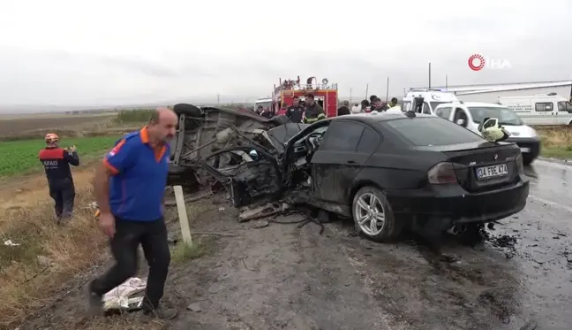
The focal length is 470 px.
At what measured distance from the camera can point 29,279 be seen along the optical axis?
5.79m

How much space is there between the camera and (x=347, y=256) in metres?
4.67

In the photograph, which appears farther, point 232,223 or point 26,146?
point 26,146

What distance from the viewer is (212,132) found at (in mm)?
8719

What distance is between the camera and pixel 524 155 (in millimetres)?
10898

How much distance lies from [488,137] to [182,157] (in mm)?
5292

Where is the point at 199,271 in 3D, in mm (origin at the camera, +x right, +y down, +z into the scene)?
(-841, 1035, 4578)

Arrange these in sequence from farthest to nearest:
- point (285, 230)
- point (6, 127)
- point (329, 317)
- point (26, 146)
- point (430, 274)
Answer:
point (6, 127)
point (26, 146)
point (285, 230)
point (430, 274)
point (329, 317)

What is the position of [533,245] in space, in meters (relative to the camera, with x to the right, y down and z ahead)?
(2.57, 0.83, 4.86)

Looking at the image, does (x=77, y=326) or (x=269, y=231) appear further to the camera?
(x=269, y=231)

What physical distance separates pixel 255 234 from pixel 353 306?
226 centimetres

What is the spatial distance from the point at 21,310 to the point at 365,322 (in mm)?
3267

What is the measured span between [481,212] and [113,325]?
3.34m

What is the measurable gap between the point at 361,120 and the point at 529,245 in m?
2.20

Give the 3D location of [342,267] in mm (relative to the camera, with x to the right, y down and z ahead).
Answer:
(524, 957, 4379)

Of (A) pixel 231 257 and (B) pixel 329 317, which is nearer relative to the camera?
(B) pixel 329 317

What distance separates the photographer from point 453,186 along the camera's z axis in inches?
171

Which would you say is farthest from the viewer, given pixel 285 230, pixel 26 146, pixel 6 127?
pixel 6 127

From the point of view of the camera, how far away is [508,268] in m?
4.24

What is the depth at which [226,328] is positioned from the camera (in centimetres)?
341

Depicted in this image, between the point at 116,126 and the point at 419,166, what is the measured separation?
7220cm

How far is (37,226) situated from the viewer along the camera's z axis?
940 centimetres

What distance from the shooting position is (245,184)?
638 cm
